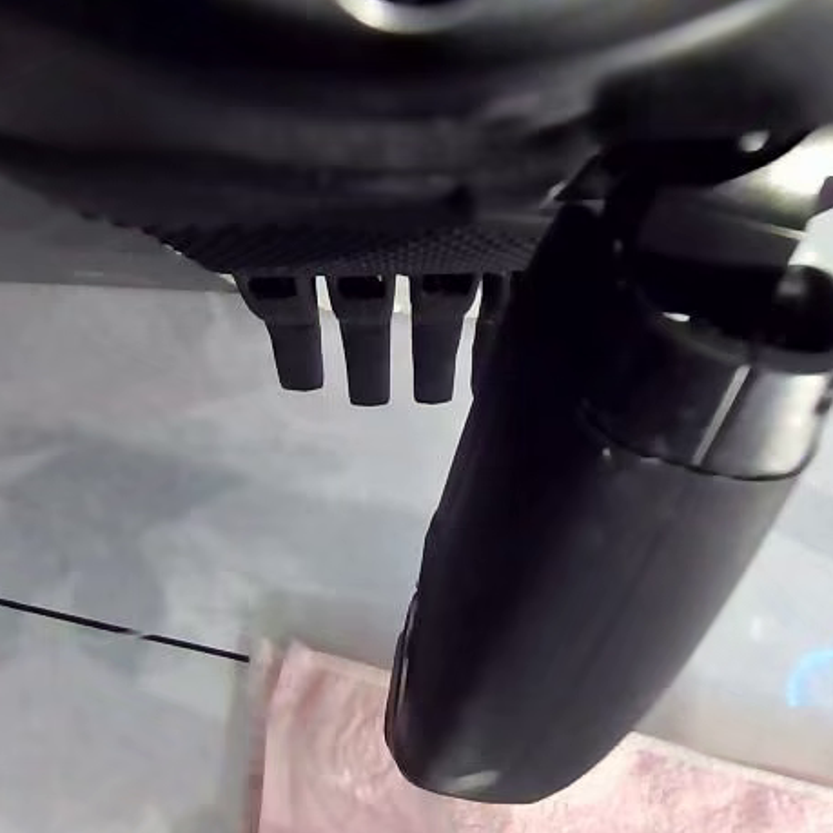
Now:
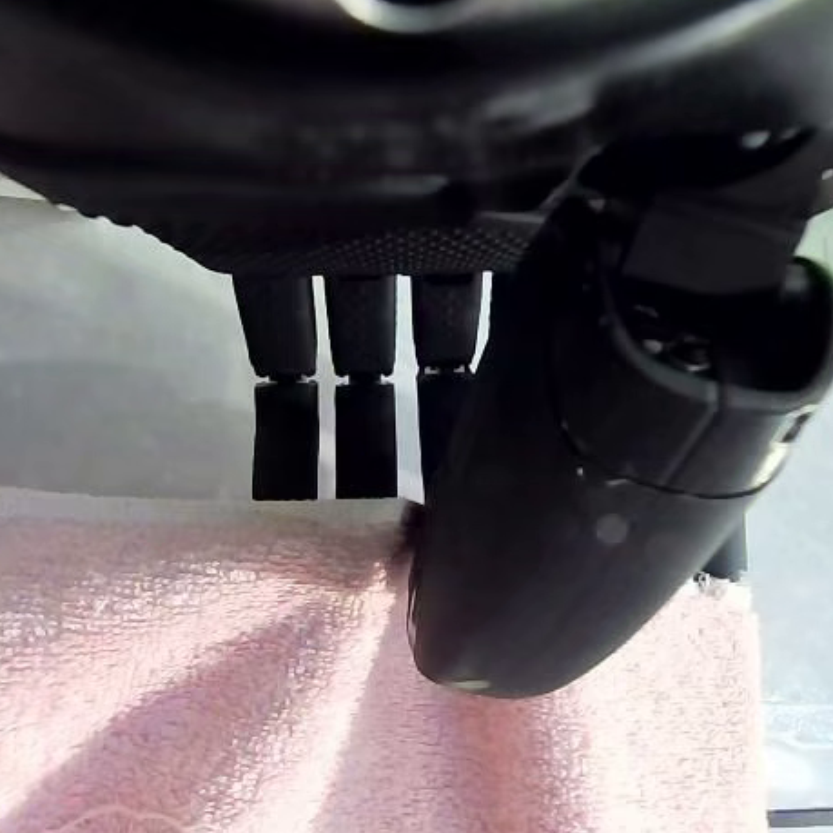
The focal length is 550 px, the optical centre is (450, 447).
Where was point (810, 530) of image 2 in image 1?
out of view
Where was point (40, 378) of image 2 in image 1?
hidden
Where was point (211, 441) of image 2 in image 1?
hidden
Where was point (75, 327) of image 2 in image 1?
hidden
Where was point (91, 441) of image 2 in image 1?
hidden
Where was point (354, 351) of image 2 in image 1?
moved
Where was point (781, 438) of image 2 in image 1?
on the gripper
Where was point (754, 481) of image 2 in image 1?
on the gripper
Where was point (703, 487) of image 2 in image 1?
on the gripper
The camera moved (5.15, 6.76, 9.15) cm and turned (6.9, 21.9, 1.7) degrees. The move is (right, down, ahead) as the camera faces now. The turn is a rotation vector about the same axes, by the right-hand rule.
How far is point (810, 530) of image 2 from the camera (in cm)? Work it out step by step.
In image 1: out of view, so can't triangulate
Estimated depth ~ 26.2 cm
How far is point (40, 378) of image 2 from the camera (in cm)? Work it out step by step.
In image 1: hidden, so can't triangulate
Estimated depth ~ 22.4 cm
